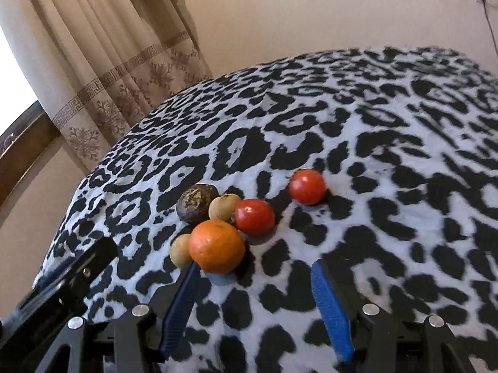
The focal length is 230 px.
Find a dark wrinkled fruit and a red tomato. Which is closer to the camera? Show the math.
Dark wrinkled fruit: pixel (197, 203), depth ~ 19.5 cm
Red tomato: pixel (255, 217), depth ~ 16.3 cm
Depths: 16.3 < 19.5
Closer: red tomato
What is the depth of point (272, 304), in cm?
13.8
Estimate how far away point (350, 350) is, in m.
0.061
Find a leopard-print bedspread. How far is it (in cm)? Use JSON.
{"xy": [389, 147], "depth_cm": 17.5}
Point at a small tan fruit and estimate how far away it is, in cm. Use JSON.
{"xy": [181, 249], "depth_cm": 16.7}
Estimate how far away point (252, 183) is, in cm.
21.2
